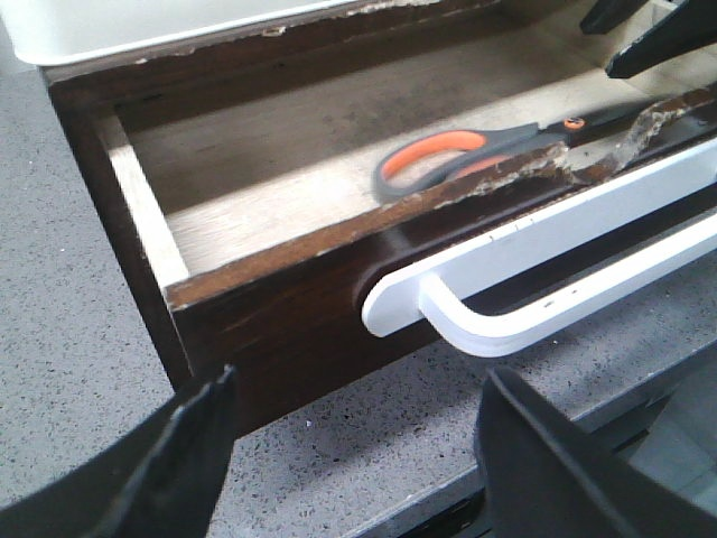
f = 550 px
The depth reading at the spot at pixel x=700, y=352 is 358 mm.
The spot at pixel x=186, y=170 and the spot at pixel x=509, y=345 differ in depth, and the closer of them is the spot at pixel x=509, y=345.
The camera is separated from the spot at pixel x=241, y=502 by 290 mm.
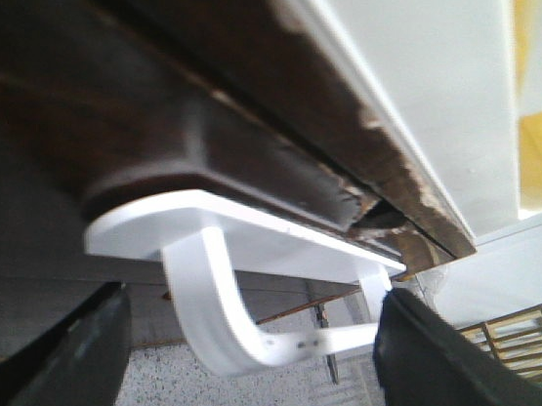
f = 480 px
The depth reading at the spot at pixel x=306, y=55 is 66 mm.
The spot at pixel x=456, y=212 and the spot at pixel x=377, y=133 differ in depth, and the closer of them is the spot at pixel x=377, y=133.
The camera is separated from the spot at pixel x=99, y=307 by 96 mm.
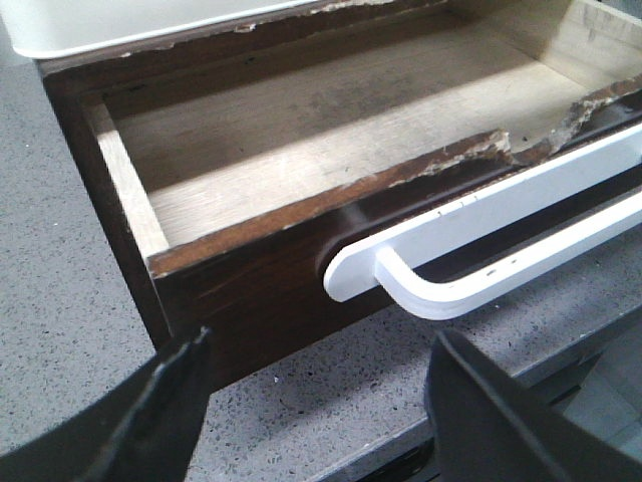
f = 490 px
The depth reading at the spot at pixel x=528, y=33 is 377 mm.
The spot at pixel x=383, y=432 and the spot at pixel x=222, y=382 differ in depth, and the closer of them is the spot at pixel x=222, y=382.
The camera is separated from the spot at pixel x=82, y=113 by 202 mm.
